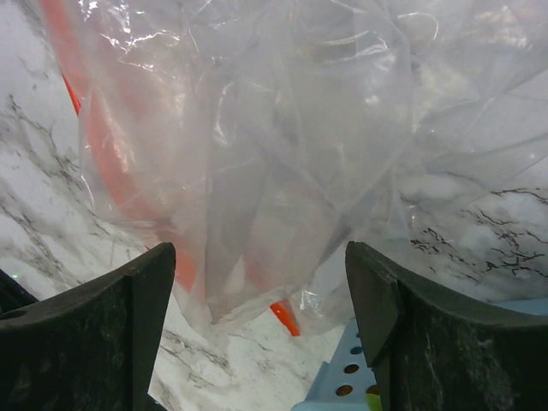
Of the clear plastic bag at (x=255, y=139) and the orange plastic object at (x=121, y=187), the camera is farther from the orange plastic object.
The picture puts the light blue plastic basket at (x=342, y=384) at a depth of 162 mm.
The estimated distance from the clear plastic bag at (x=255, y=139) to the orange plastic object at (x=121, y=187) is 132 mm.
